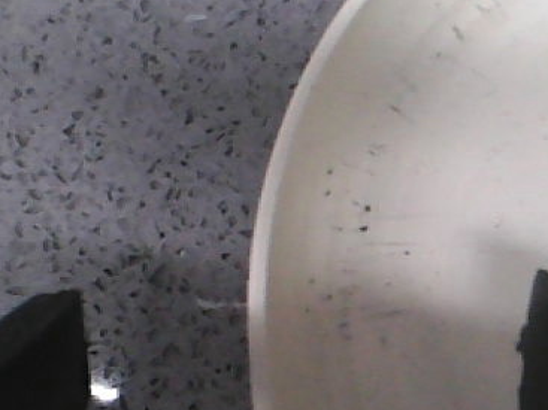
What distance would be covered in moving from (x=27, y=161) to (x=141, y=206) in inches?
1.05

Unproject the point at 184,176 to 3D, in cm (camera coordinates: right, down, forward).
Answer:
(-1.9, -0.6, 16.0)

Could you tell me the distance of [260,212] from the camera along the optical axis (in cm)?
13.1

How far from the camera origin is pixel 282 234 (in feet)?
0.453

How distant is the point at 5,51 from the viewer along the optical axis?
6.49 inches

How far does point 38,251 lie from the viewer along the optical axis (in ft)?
0.522

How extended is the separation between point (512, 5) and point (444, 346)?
0.074m

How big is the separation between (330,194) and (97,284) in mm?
53

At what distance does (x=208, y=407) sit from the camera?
154 millimetres

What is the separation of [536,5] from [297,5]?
0.052m

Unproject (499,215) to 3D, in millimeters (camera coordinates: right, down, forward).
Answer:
(48, 2, 154)

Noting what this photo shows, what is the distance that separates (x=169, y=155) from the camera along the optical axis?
160 millimetres

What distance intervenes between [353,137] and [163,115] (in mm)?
43

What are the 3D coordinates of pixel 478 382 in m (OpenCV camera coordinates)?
(0.042, 0.036, 0.151)

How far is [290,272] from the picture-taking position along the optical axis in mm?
145

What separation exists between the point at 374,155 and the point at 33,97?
0.249 ft

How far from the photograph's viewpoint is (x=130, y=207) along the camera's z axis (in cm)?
15.9

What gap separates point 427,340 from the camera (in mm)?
153
